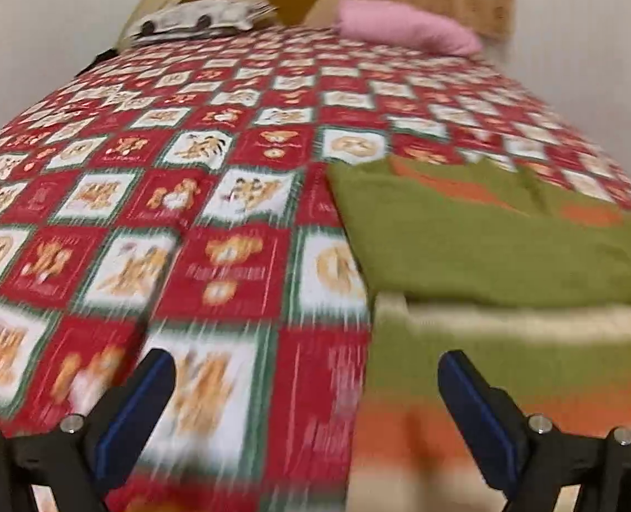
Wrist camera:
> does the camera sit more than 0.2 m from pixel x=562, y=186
Yes
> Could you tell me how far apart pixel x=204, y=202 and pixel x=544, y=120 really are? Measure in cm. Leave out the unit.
75.5
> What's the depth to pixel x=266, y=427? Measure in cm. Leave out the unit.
15.8
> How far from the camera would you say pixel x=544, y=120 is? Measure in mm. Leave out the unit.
613
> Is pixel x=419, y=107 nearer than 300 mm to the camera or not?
No
